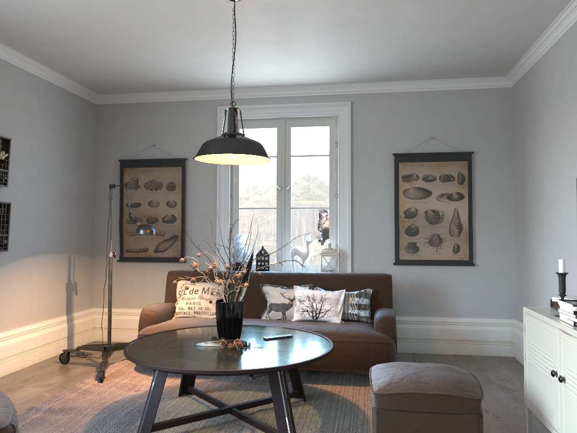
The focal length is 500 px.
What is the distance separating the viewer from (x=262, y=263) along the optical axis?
17.6 ft

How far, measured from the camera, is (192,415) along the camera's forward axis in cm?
298

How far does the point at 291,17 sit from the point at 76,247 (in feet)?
10.9

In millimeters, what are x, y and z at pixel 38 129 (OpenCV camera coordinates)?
(-2338, -784, 4675)

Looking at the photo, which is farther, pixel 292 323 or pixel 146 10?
pixel 292 323

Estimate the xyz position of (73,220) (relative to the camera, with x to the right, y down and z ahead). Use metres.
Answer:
(-2.25, 0.07, 5.22)

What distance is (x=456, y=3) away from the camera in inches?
132

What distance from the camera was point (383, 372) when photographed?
2.76 meters

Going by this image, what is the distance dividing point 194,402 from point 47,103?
10.5 ft

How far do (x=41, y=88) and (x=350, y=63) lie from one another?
290cm

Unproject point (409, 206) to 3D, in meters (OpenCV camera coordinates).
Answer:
(1.22, -0.07, 5.05)

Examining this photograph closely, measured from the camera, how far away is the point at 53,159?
4.89m

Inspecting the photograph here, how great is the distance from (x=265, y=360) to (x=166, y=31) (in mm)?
2595

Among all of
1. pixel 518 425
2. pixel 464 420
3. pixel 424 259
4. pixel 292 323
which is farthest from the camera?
pixel 424 259

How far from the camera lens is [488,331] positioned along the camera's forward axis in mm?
4885

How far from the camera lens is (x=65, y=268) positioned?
5.08 meters

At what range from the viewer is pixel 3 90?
4.22 metres

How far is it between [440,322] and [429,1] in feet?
10.0

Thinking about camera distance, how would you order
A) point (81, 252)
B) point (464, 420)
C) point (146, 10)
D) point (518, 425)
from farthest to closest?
1. point (81, 252)
2. point (146, 10)
3. point (518, 425)
4. point (464, 420)

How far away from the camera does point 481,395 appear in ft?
8.16

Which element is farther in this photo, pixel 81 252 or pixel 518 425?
pixel 81 252

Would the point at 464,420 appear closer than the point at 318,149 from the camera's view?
Yes

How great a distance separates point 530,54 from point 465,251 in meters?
1.88
